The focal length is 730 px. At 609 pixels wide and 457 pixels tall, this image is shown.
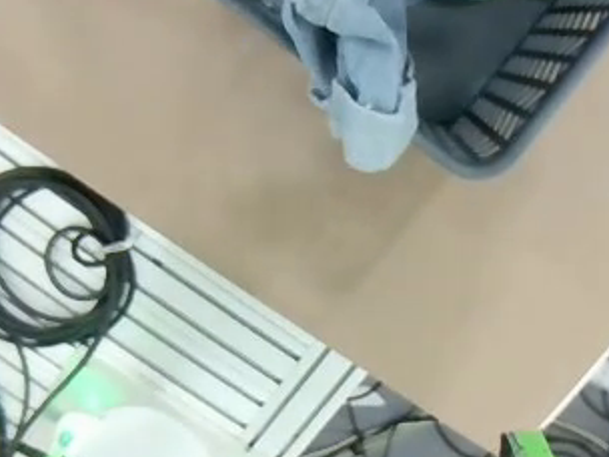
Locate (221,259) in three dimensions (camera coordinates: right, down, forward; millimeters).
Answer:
(-57, 21, 495)

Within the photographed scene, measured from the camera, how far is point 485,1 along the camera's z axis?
443 mm

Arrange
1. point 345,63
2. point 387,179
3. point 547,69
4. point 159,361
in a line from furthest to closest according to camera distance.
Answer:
1. point 159,361
2. point 387,179
3. point 547,69
4. point 345,63

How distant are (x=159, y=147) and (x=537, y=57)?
0.812 ft

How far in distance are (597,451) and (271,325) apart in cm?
111.7

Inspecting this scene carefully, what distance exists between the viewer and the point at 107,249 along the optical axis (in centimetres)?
61.8

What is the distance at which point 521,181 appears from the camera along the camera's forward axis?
475 millimetres

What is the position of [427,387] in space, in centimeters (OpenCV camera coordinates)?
(8.9, 11.4, 51.3)

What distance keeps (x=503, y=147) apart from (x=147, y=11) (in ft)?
0.81

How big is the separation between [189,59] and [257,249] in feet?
0.44

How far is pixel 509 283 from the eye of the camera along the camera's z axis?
0.49 m

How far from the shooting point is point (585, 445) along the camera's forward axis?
1.45 metres

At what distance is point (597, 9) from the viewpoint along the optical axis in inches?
13.91

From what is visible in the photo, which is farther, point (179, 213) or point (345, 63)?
point (179, 213)

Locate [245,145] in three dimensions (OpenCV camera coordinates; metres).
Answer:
(-0.039, -0.055, 0.477)

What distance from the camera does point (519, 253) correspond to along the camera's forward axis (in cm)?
48.6

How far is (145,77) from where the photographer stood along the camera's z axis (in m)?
0.47

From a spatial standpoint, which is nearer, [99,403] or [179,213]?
[179,213]

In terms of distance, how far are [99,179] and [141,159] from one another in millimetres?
33

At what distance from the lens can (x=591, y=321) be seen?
49.6cm

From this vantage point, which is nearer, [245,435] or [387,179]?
[387,179]

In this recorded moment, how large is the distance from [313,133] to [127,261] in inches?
9.76

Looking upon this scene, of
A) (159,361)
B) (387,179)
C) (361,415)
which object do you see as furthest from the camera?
(361,415)
